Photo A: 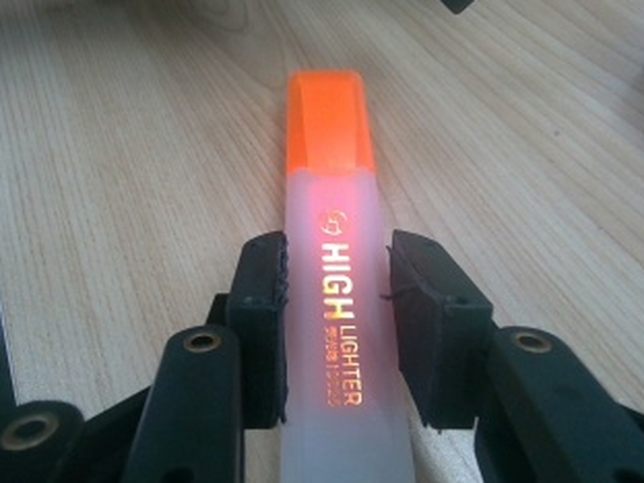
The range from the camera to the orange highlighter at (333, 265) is 8.6 centimetres.
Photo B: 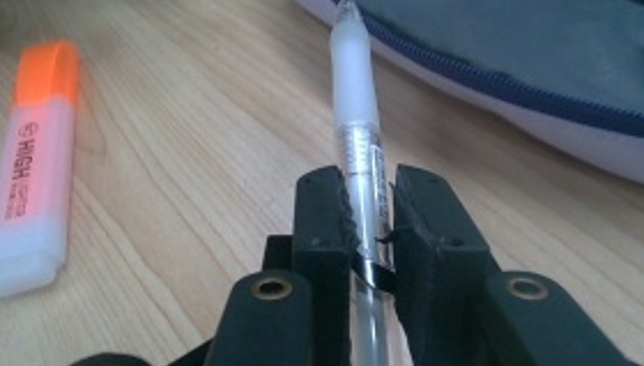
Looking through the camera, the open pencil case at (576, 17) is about 21.2 centimetres away.
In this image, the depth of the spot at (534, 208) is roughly 16.6 centimetres.
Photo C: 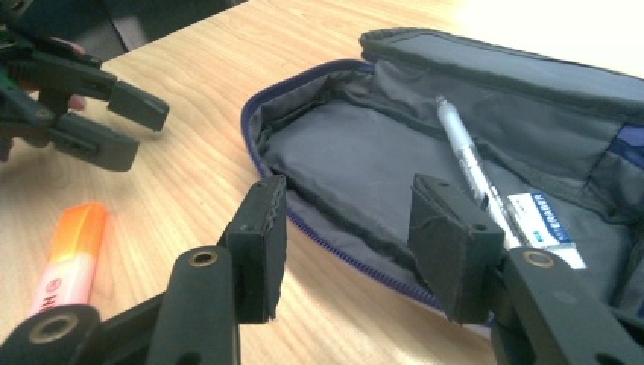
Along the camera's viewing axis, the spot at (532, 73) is 20.4 centimetres out.
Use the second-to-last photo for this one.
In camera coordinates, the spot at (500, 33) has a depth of 20.9 centimetres.
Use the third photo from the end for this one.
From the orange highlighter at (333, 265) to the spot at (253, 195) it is 5.3 centimetres.
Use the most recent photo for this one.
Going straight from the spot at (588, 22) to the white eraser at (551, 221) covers 26.7 centimetres.
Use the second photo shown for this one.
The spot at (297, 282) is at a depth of 7.1 centimetres.
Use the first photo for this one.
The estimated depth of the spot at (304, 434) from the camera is 7.0 centimetres.
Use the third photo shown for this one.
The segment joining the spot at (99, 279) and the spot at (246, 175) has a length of 10.4 centimetres.
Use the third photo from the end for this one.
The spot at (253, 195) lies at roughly 13.0 centimetres from the camera.
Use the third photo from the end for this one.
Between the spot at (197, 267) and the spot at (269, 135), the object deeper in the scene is the spot at (269, 135).
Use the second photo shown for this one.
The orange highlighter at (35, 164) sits 18.0 centimetres from the camera.
